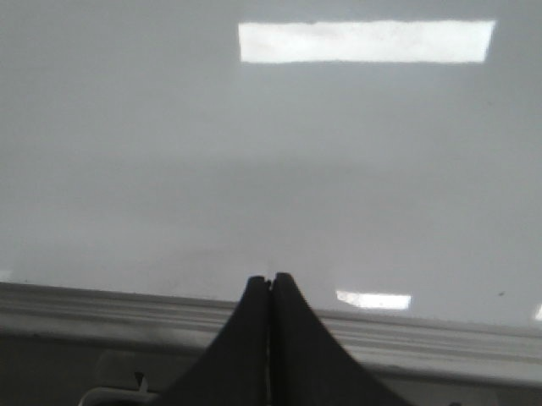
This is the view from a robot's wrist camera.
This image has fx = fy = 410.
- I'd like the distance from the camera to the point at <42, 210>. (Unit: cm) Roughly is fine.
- 18 cm
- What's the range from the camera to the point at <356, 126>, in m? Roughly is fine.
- 0.17 m
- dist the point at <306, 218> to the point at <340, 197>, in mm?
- 16 mm
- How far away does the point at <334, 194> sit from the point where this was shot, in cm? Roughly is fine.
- 17 cm
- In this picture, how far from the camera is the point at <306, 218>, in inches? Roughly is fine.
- 7 in
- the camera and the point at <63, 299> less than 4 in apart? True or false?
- false
